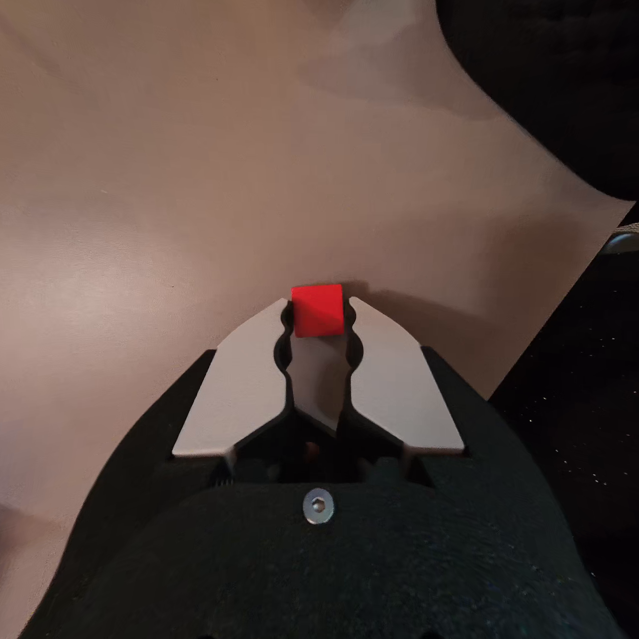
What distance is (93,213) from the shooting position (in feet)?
0.463

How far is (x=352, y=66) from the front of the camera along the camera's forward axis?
5.50 inches

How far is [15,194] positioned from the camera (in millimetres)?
137

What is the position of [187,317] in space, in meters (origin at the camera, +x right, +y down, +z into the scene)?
(-0.075, -0.001, 0.153)

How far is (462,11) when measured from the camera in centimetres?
12.9

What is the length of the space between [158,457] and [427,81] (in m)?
0.202

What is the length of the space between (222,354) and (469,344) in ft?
0.485

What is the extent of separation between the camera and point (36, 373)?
0.495 feet

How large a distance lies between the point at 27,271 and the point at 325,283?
160 millimetres

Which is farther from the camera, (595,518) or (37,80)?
(595,518)

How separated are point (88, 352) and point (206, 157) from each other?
0.414 ft

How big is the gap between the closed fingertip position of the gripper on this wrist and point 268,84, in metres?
0.116

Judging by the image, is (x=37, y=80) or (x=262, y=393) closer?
(x=262, y=393)

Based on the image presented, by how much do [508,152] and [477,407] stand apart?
0.156m

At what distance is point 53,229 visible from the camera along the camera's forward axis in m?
0.141

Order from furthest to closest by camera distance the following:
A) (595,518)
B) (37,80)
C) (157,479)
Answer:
(595,518)
(37,80)
(157,479)

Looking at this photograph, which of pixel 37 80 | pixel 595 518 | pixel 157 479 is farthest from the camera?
pixel 595 518

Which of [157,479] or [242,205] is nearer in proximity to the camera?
[157,479]

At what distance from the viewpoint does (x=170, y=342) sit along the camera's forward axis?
0.506 feet

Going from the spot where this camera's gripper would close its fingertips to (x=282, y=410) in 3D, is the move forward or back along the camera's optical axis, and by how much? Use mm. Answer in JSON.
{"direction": "back", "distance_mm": 72}

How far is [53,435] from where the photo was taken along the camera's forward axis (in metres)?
0.157

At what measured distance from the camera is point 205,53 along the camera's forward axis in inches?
5.28

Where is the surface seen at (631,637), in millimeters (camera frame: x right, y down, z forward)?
(163, 166, 140)

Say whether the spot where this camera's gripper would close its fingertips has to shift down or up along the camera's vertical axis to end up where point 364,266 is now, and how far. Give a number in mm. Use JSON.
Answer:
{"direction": "up", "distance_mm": 23}

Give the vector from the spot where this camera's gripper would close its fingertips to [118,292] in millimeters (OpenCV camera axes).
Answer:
(-111, -7, 4)

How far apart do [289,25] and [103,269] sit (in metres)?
0.158

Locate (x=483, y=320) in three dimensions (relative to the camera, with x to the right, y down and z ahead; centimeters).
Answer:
(10.2, 0.1, 16.6)
